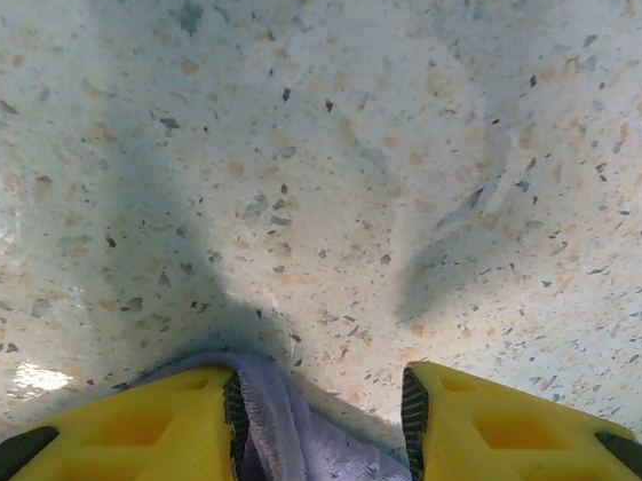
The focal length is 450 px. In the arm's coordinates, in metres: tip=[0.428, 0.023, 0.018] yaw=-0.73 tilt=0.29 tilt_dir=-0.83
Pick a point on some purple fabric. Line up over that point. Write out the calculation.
Purple fabric: at (299, 454)
Where the gripper would land: (316, 361)
Error right in the image ~ -0.006 m
Error up in the image ~ -0.020 m
Image right, in the arm's axes = (cos(yaw), sin(yaw)) = (cos(-0.73), sin(-0.73)) = (0.745, -0.667)
Image up, in the arm's axes = (-sin(yaw), cos(yaw)) = (0.667, 0.745)
Move = error right * image right + error up * image up = -0.006 * (0.745, -0.667) + (-0.020) * (0.667, 0.745) = (-0.018, -0.011) m
Goal = tip + move = (0.428, 0.023) + (-0.018, -0.011) = (0.410, 0.012) m
Length of the move = sqrt((-0.018)**2 + (-0.011)**2) = 0.021 m
Lined up already (within 0.02 m)? 0.021 >= 0.02, so no
